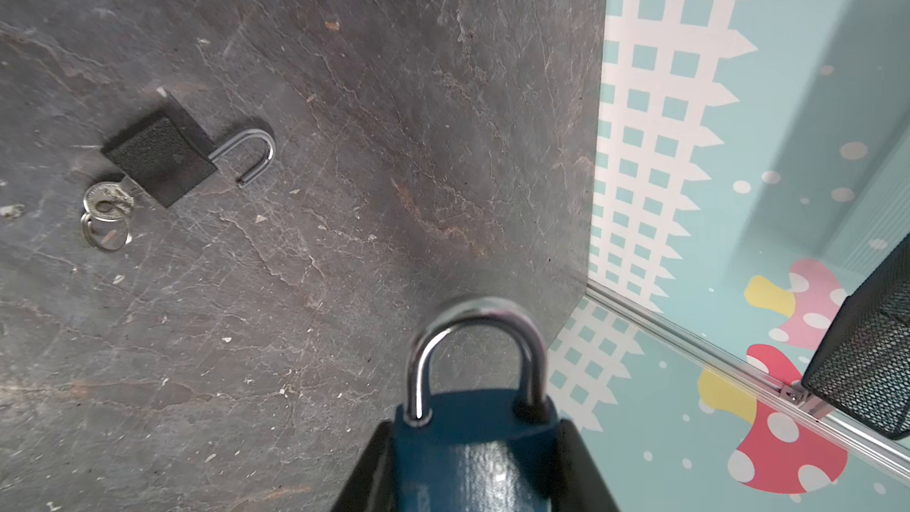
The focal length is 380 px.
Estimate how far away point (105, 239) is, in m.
0.174
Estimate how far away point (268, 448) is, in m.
0.298
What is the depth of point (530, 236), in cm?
53.1
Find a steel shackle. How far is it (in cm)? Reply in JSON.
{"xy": [498, 313], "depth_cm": 7.8}
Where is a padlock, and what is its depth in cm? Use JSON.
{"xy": [475, 453], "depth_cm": 7.8}
